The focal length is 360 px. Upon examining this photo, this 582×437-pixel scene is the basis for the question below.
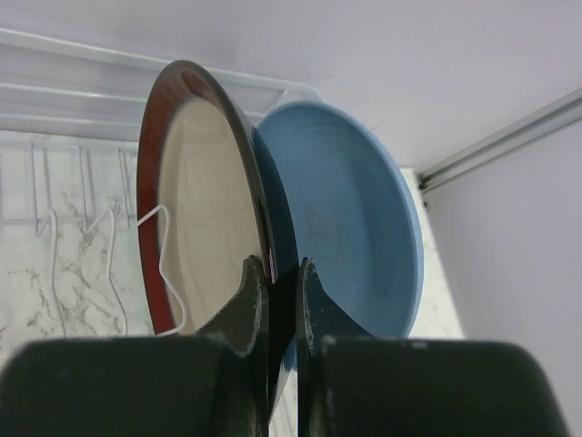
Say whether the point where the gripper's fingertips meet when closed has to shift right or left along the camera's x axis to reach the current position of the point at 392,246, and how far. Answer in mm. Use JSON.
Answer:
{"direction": "right", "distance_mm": 58}

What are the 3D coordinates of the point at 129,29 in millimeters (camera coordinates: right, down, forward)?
(-99, -118, 219)

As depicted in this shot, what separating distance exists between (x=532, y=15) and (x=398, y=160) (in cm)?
25.2

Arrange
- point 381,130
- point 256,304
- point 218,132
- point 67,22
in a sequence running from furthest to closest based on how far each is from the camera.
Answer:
point 381,130, point 67,22, point 218,132, point 256,304

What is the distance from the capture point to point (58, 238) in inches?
10.76

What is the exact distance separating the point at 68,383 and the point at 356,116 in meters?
0.380

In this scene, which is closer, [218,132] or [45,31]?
[218,132]

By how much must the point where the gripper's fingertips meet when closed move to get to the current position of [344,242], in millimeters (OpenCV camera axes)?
(37, -6, 81)

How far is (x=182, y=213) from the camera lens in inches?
9.33

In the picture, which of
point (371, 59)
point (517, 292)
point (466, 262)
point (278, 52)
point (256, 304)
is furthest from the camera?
point (466, 262)

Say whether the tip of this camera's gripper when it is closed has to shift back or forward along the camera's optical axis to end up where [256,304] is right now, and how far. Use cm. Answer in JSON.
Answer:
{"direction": "back", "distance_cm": 5.3}

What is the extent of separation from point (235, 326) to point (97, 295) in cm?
23.9

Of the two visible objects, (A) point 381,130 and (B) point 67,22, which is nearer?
(B) point 67,22

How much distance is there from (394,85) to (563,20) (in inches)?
5.60

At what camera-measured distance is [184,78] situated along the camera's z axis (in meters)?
0.181

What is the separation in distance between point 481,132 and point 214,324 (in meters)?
0.513

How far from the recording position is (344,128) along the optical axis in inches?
8.17

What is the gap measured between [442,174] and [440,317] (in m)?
0.228

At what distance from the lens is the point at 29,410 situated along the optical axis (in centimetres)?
3.0

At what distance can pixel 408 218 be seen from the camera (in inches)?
7.14

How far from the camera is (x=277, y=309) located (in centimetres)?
10.7

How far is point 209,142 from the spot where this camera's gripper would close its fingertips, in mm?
86

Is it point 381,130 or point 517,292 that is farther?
point 517,292

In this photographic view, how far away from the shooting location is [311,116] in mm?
223

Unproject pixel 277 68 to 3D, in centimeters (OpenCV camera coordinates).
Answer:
(-0.9, -12.0, 28.4)

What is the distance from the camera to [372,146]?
0.194 meters

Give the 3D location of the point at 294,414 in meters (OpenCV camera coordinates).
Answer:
(0.005, 0.179, 0.325)
